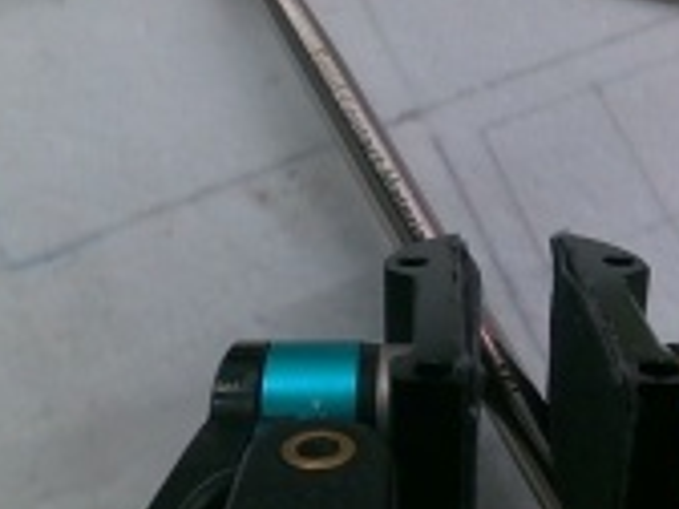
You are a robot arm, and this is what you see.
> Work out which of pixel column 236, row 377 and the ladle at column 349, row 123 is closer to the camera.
pixel column 236, row 377
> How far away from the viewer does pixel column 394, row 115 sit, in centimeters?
roughly 13.3 centimeters
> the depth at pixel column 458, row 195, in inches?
roughly 5.0 inches
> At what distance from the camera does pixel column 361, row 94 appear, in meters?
roughly 0.134 meters
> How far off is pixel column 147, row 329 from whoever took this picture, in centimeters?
roughly 12.3 centimeters
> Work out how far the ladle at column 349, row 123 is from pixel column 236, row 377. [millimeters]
roughly 63 millimeters
